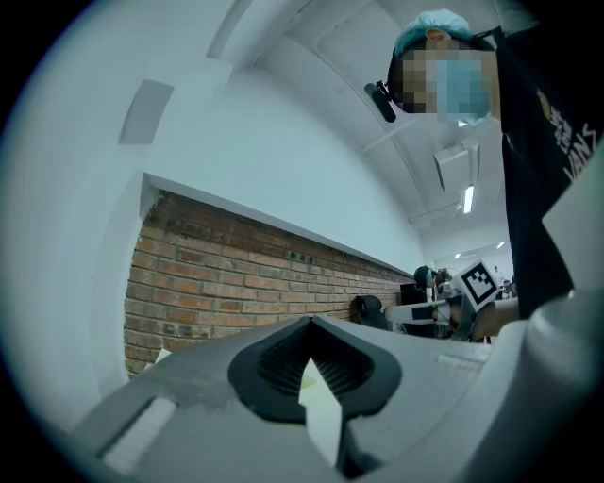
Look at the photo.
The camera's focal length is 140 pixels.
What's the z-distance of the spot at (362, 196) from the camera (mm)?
1303 mm.

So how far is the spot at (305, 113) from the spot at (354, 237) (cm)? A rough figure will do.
I'd say 122 cm.

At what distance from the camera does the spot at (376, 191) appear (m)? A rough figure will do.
Looks like 1.62 m.

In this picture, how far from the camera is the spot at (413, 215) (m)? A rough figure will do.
Depth: 2.95 m.

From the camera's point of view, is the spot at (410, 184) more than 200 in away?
no

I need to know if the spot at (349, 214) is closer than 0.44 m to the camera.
no

